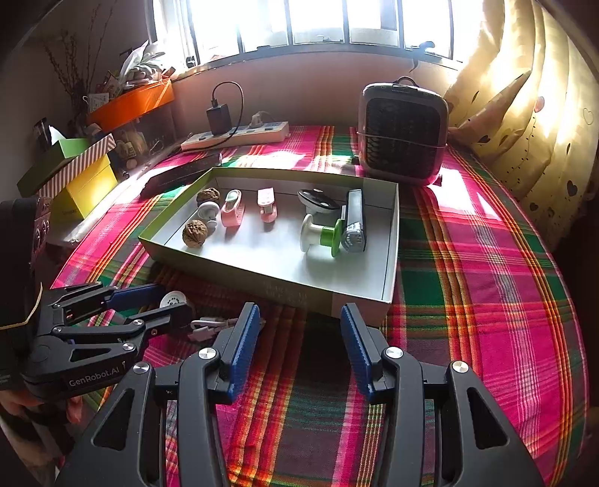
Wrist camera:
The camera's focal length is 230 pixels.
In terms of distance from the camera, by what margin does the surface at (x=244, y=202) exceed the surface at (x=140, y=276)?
0.07 m
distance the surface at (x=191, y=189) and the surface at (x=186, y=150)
0.29 m
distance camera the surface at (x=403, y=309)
0.16 m
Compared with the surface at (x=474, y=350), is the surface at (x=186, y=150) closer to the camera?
no
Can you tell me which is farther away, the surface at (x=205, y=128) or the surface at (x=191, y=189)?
the surface at (x=205, y=128)
